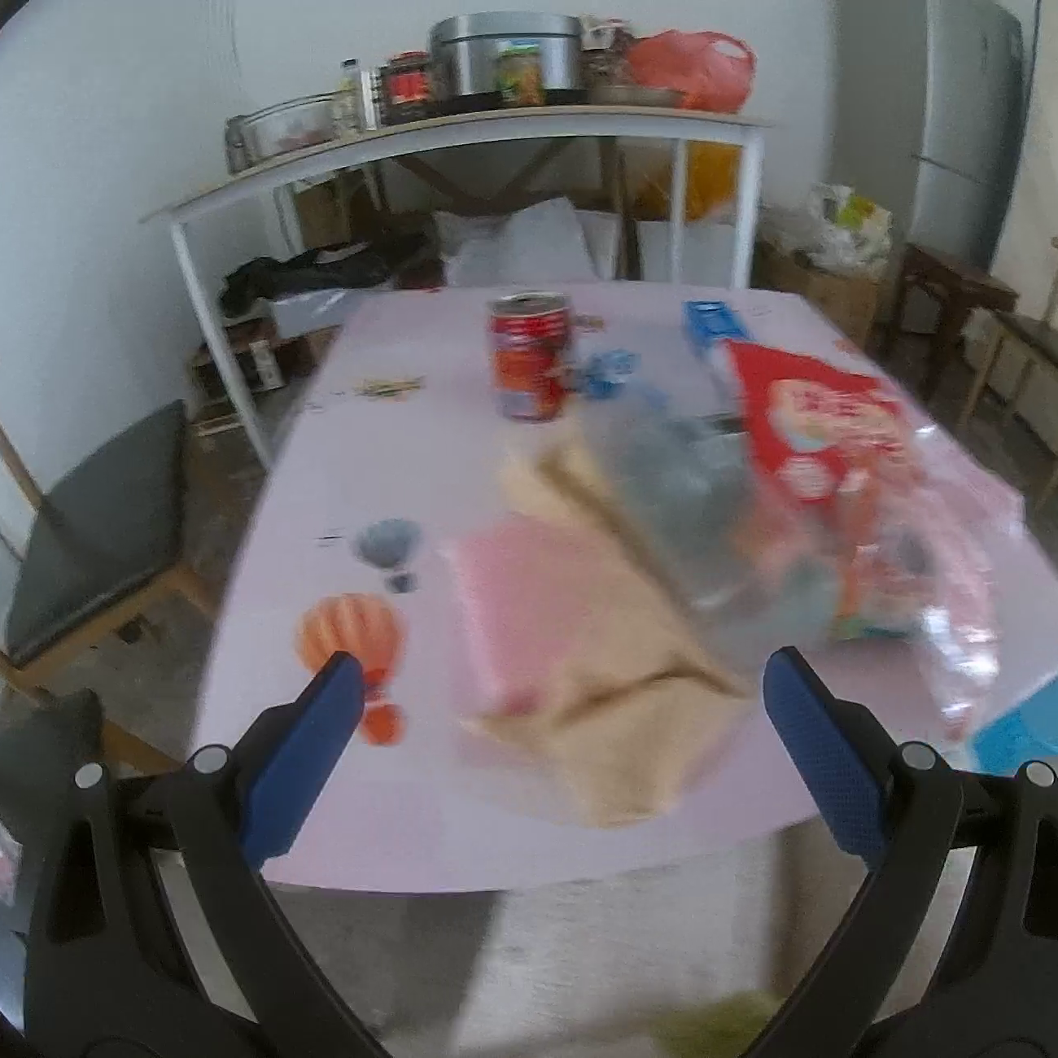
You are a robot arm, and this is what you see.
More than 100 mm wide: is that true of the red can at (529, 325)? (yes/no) No
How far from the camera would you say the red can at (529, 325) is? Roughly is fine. 34 cm
